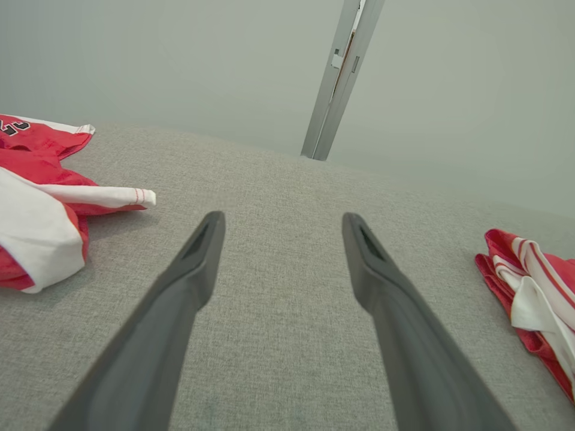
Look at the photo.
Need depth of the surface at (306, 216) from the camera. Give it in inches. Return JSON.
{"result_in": 12.3}

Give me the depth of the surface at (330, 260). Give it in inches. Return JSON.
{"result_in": 10.5}

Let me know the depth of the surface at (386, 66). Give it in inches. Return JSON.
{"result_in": 25.8}

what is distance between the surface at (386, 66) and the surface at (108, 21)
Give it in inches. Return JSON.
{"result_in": 24.5}

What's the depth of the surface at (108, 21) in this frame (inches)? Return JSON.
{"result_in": 23.1}

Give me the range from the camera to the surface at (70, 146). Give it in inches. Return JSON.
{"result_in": 12.4}

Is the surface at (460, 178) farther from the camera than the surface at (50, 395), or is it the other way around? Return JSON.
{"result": "surface at (460, 178)"}

